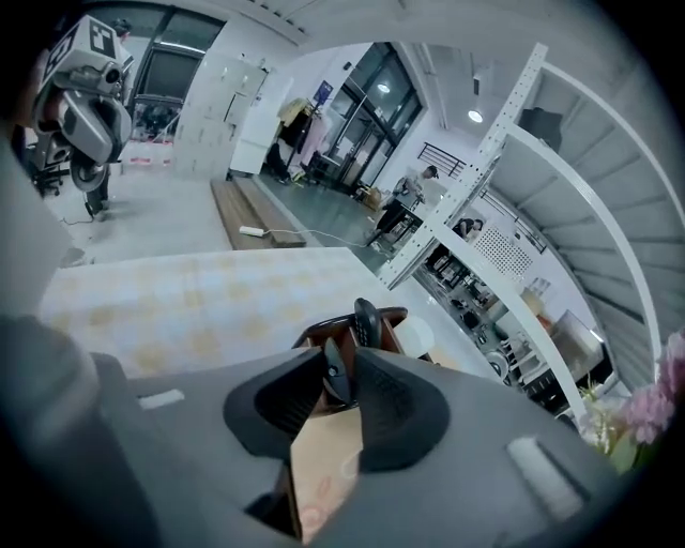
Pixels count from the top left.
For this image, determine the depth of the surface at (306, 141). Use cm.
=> Estimated at 263.5 cm.
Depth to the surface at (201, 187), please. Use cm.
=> Looks like 175.2 cm.
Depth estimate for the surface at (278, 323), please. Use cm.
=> The depth is 24.8 cm.
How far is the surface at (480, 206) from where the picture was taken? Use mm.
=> Approximately 3940 mm.
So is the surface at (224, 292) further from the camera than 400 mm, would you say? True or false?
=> False.
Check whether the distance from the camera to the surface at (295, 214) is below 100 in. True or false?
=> True.
